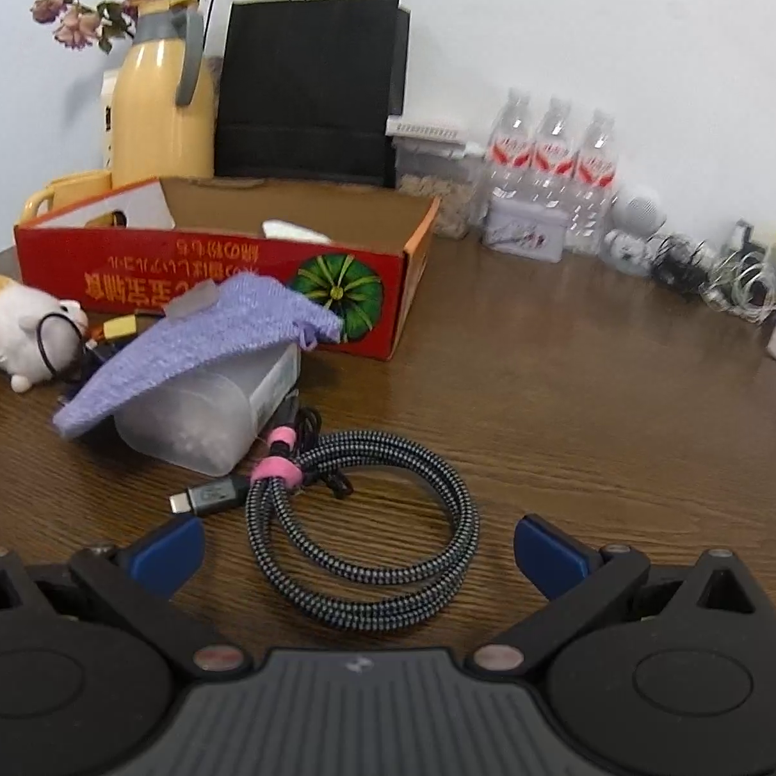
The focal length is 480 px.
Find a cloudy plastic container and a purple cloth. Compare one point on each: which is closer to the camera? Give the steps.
Cloudy plastic container: at (201, 422), depth: about 18.7 cm
Purple cloth: at (255, 315), depth: about 22.2 cm
Comparison: 18.7 < 22.2
Answer: cloudy plastic container
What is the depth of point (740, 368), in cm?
37.0
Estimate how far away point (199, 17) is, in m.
0.378
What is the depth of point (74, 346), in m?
0.248
